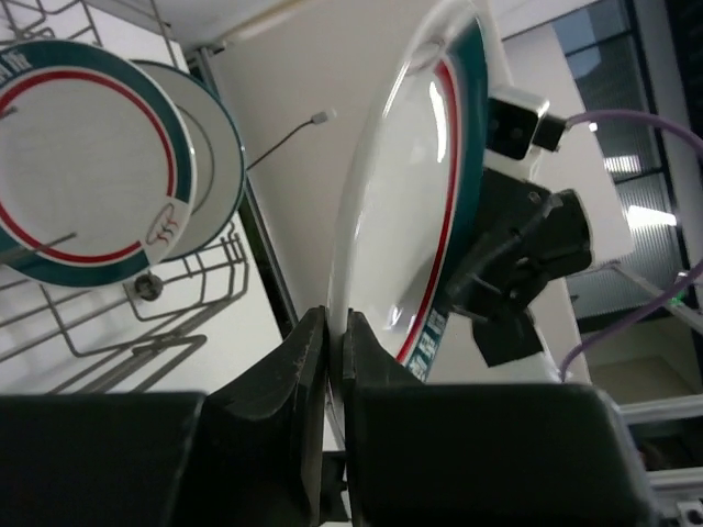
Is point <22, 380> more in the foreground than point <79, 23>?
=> yes
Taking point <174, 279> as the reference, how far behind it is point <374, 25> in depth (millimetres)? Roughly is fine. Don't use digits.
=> two hundred ninety-four millimetres
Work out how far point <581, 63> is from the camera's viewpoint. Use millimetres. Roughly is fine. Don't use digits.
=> three thousand four hundred forty-two millimetres
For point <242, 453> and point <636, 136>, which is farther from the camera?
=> point <636, 136>
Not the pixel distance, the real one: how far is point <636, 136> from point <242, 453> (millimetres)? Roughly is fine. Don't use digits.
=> four thousand ninety-nine millimetres
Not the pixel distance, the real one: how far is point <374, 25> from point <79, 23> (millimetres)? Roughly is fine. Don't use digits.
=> five hundred forty-six millimetres
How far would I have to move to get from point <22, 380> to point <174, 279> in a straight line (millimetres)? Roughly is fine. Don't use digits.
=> two hundred twenty-eight millimetres
